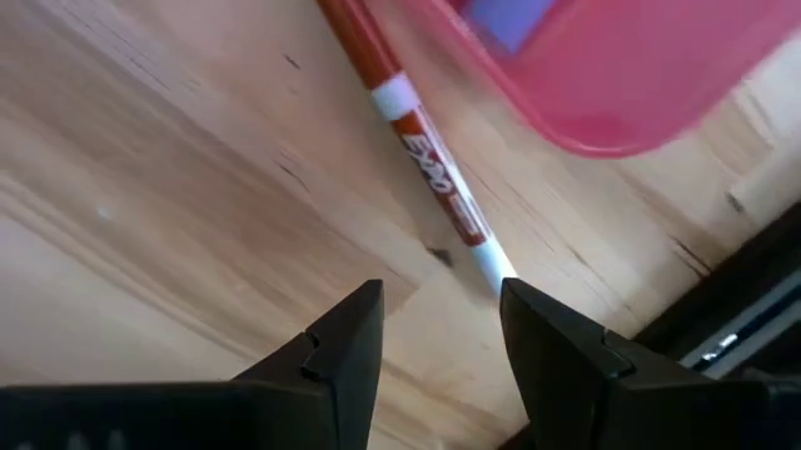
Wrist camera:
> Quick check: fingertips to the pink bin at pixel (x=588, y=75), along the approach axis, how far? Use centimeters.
Looks like 3.8 cm.
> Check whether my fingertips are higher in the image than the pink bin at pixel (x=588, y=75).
No.
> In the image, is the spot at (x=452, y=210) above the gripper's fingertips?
Yes.
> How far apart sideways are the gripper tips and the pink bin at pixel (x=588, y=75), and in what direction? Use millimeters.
It's 46 mm to the right.
